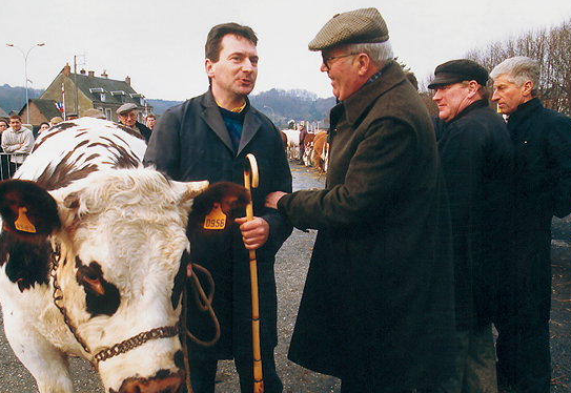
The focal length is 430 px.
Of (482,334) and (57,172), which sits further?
(482,334)

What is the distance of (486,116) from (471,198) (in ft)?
1.81

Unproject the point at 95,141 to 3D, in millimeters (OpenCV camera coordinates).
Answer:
(-1117, -320, 2629)

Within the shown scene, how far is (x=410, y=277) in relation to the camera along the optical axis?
78.5 inches

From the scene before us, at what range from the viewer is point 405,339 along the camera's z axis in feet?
6.60

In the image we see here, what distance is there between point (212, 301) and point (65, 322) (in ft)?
2.20

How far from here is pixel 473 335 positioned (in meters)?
2.78

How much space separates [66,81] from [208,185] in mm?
68140

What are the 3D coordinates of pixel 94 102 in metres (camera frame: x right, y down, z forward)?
(-26.84, -13.12, 63.19)

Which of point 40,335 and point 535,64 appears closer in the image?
point 40,335

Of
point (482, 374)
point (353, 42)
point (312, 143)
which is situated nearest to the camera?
point (353, 42)

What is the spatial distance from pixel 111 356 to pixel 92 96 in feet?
232

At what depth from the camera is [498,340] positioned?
3111mm

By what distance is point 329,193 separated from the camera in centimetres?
203

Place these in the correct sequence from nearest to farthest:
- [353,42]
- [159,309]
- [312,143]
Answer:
[159,309]
[353,42]
[312,143]

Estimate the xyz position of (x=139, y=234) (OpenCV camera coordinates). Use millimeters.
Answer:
(-547, 146, 1645)

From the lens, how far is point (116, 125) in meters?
3.87

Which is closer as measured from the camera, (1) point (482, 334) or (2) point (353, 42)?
(2) point (353, 42)

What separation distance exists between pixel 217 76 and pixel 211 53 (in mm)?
136

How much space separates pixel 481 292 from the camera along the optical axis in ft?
8.91

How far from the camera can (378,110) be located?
1.96m

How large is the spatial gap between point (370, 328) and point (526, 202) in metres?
1.52

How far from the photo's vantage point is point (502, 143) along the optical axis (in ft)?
8.65
